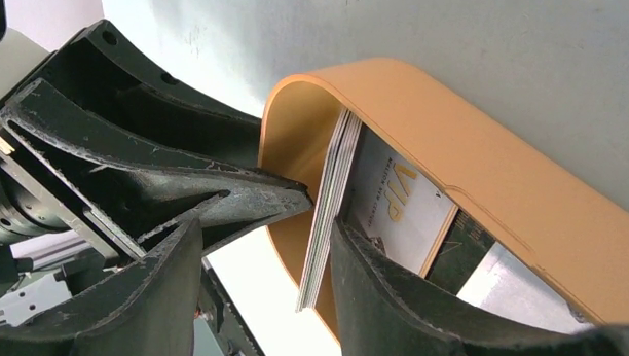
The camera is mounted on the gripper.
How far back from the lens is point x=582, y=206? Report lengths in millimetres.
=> About 114 millimetres from the camera.
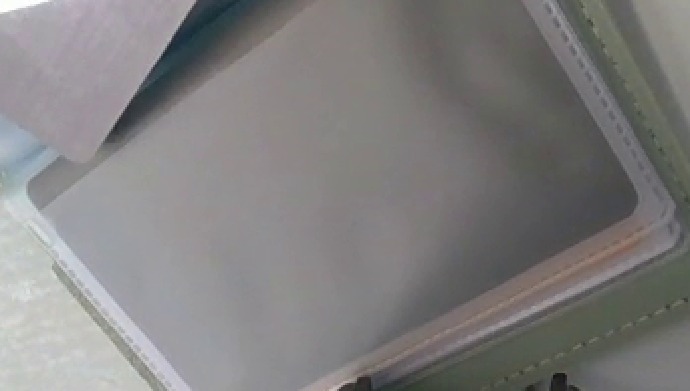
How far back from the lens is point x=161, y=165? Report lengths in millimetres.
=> About 140 millimetres from the camera.
